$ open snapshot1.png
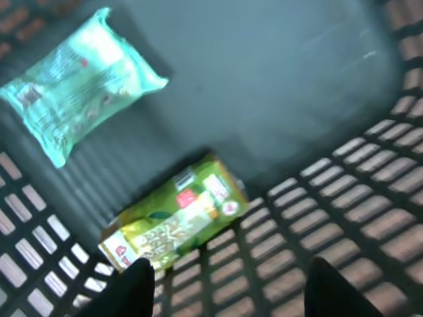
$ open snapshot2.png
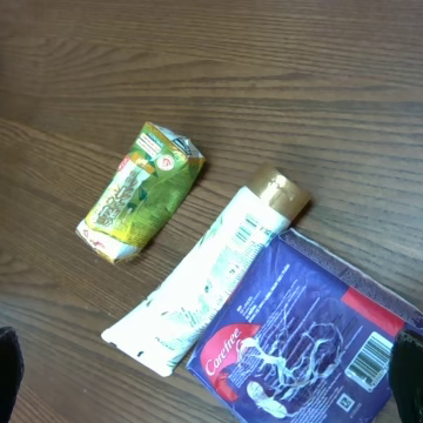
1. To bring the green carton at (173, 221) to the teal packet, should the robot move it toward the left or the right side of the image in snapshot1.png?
left
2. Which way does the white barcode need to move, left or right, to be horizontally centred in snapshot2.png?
left
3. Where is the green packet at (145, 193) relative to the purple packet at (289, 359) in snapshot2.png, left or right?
left
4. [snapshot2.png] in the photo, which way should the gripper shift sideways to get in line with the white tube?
left
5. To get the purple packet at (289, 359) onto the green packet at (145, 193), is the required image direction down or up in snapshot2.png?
up
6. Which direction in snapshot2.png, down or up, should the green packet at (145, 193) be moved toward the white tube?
down
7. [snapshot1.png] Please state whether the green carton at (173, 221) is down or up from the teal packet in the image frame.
down
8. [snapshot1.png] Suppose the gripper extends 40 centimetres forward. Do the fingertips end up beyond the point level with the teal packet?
yep
